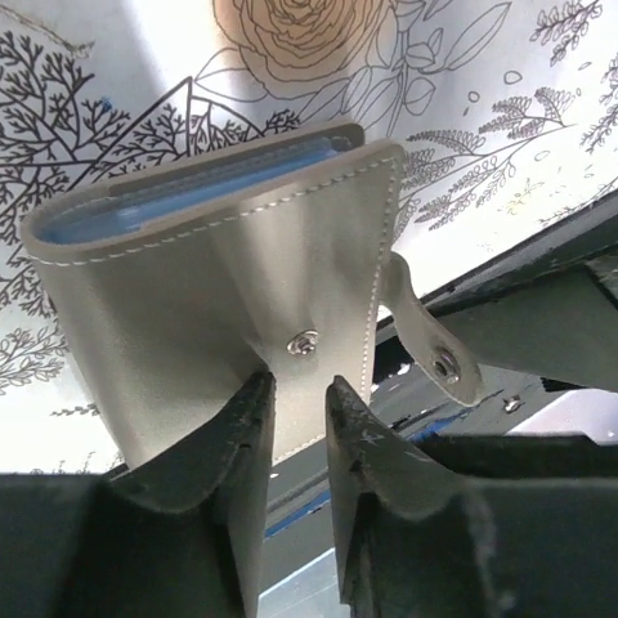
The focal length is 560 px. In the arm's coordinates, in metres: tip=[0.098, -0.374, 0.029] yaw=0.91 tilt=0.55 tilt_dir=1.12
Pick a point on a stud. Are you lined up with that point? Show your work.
Stud: at (307, 340)
Spot straight below the gripper: (292, 379)
Error right in the picture ~ 0.005 m
Error up in the picture ~ 0.014 m
Picture right, in the arm's axes = (cos(yaw), sin(yaw)) = (cos(0.91), sin(0.91)) = (0.614, 0.790)
Picture up, in the arm's axes = (-sin(yaw), cos(yaw)) = (-0.790, 0.614)
Move = error right * picture right + error up * picture up = 0.005 * (0.614, 0.790) + 0.014 * (-0.790, 0.614) = (-0.008, 0.013) m
New position = tip + move = (0.098, -0.374) + (-0.008, 0.013) = (0.090, -0.361) m
Length of the move = sqrt((-0.008)**2 + 0.013**2) = 0.015 m
Lined up (within 0.02 m)? 0.015 < 0.02, so yes
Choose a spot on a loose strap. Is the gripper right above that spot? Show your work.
Loose strap: at (425, 340)
Spot straight below the gripper: (292, 379)
Error right in the picture ~ 0.032 m
Error up in the picture ~ 0.011 m
Picture right, in the arm's axes = (cos(yaw), sin(yaw)) = (cos(0.91), sin(0.91)) = (0.614, 0.790)
Picture up, in the arm's axes = (-sin(yaw), cos(yaw)) = (-0.790, 0.614)
Move = error right * picture right + error up * picture up = 0.032 * (0.614, 0.790) + 0.011 * (-0.790, 0.614) = (0.011, 0.032) m
New position = tip + move = (0.098, -0.374) + (0.011, 0.032) = (0.109, -0.342) m
Length of the move = sqrt(0.011**2 + 0.032**2) = 0.034 m
Lined up (within 0.02 m)? 0.034 >= 0.02, so no
